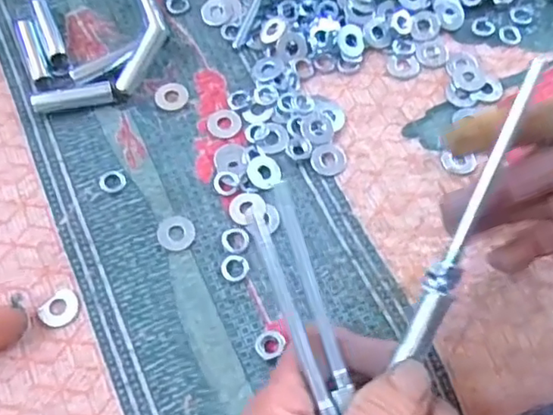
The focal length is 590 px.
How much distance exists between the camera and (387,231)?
0.995 ft

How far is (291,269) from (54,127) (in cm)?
15.0

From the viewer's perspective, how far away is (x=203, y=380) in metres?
0.271

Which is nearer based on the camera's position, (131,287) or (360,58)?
(131,287)

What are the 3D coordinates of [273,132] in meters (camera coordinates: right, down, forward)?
(-0.002, -0.041, 0.322)

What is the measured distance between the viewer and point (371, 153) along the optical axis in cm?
32.1

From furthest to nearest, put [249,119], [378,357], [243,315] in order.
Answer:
[249,119]
[243,315]
[378,357]

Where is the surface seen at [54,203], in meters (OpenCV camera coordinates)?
(-0.114, -0.002, 0.300)

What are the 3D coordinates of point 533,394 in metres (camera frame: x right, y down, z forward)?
(0.124, 0.090, 0.282)

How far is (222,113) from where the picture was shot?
32.7 centimetres

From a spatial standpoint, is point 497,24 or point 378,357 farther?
point 497,24

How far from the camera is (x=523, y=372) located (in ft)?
0.914

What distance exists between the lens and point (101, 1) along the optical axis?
1.158 feet

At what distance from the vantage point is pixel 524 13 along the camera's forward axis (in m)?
0.356

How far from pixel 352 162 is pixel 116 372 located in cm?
16.1

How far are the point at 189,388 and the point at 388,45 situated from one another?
22.1 centimetres

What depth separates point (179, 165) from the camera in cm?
31.3

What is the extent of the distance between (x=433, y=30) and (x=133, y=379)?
25.6 cm

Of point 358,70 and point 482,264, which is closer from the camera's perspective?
point 482,264

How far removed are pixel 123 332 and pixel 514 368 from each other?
187 millimetres

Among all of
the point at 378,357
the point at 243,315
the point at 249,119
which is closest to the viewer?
the point at 378,357

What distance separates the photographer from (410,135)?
324 millimetres

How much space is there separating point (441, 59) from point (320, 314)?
0.186 metres
